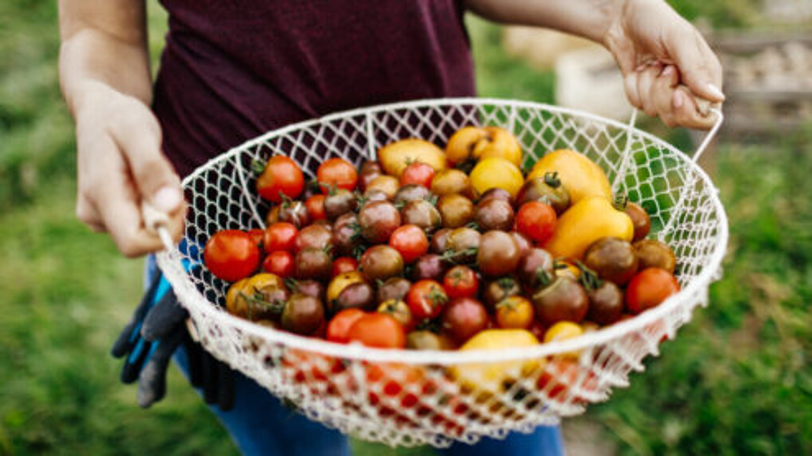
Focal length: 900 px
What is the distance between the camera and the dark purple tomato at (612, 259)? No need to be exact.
0.66 meters
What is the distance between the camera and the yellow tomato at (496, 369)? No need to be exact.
0.57 meters
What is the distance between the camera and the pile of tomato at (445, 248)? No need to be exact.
0.71 meters
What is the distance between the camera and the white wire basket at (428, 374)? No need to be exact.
0.57 meters
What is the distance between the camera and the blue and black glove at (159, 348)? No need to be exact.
0.76 meters
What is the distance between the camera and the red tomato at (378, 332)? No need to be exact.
0.60 meters
